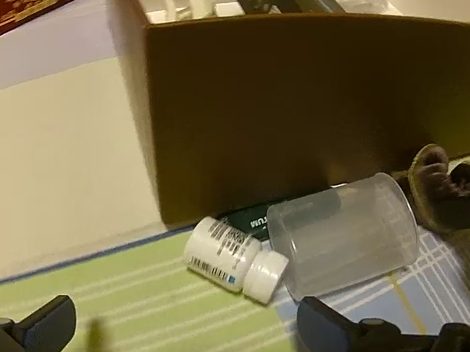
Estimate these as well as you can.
Q1. Can u tell how long the small white bottle is
Roughly is fine. Say it as you would aloud.
A1. Five centimetres

Q2. Estimate the small white bottle's real width, not how big it looks in the image. Roughly is fine. Say it as you would aloud.
A2. Three centimetres

Q3. How much distance separates the camera from the brown box at (252, 109)? Roughly is fine. Say it as you would aloud.
A3. Fifteen centimetres

